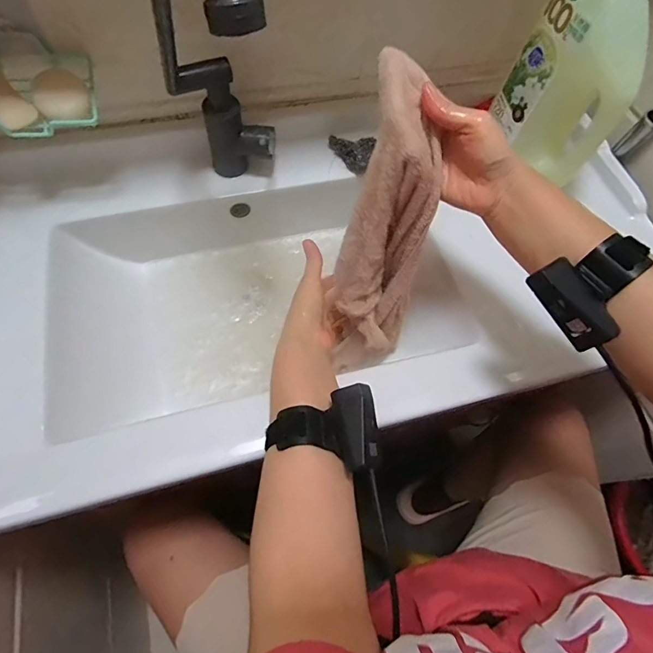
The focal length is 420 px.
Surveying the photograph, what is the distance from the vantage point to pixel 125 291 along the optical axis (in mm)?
583

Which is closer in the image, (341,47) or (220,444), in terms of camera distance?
(220,444)

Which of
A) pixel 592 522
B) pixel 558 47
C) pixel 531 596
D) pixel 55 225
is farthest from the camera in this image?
pixel 592 522

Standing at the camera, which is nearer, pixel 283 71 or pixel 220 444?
pixel 220 444

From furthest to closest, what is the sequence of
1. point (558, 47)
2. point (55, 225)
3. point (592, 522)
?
1. point (592, 522)
2. point (55, 225)
3. point (558, 47)

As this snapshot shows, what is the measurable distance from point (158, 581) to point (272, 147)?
0.586 metres

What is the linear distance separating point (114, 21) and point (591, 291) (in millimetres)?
566

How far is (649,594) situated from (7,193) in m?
0.745

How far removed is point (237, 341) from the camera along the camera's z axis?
23.93 inches

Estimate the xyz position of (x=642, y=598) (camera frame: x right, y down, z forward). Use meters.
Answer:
(0.198, 0.168, 0.285)

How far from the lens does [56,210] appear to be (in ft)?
1.780

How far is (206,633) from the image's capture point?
52.8 cm

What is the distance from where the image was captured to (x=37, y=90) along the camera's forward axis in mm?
436

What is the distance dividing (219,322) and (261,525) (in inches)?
13.01

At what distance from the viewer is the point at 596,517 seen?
1.981ft

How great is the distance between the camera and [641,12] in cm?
40.8

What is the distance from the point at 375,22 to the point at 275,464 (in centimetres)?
54.3

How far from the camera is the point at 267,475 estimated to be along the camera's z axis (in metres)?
0.363

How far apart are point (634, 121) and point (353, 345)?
1.715 ft

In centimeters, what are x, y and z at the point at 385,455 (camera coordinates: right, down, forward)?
(15.5, 33.4, 116.2)

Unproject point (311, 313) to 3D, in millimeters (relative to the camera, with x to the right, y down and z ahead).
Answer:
(-17, -18, 453)

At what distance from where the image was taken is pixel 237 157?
556 mm

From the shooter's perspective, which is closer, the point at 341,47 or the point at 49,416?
the point at 49,416
